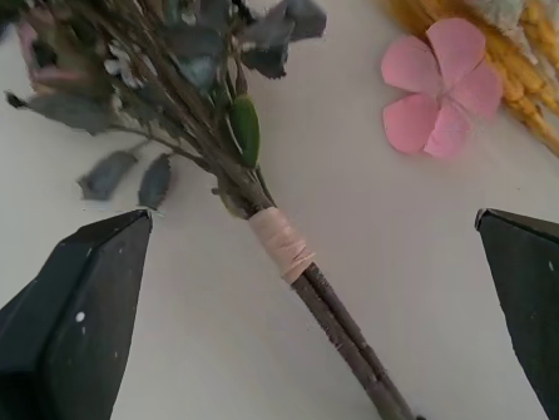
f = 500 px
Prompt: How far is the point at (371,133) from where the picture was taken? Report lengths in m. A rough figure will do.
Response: 0.21 m.

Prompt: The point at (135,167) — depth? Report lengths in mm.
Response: 220 mm.

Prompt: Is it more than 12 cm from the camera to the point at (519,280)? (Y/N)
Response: N.

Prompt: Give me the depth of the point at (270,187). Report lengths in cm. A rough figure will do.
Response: 21 cm.

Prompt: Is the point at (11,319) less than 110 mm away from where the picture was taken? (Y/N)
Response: Y.

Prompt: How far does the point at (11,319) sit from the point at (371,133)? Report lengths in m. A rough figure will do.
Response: 0.17 m.

